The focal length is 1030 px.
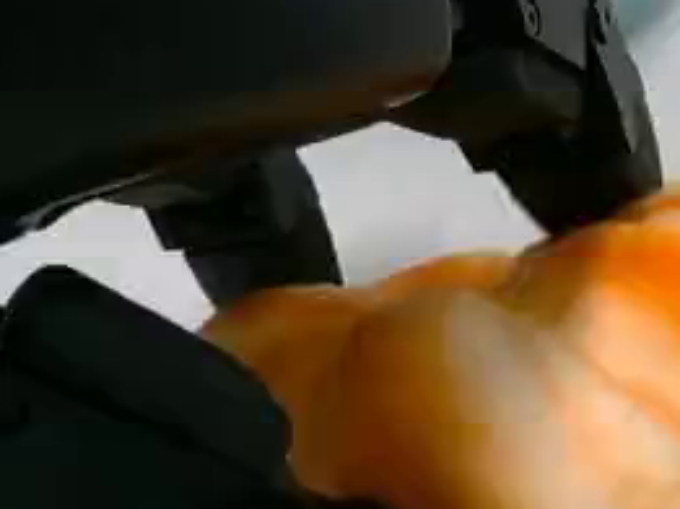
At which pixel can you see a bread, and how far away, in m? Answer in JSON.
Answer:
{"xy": [660, 422], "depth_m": 0.109}

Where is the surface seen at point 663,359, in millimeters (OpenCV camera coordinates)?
(37, 12, 114)

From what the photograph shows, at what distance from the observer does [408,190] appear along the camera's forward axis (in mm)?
242

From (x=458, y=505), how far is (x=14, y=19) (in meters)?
0.065

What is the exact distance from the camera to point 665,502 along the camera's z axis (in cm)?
10.6

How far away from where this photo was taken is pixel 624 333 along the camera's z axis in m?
0.116

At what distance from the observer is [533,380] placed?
0.110 m

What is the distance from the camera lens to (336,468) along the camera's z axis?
113 mm

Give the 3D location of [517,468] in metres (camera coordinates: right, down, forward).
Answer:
(0.019, 0.023, 0.105)

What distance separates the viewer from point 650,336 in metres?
0.115

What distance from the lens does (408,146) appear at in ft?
0.846

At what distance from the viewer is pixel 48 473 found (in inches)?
3.22
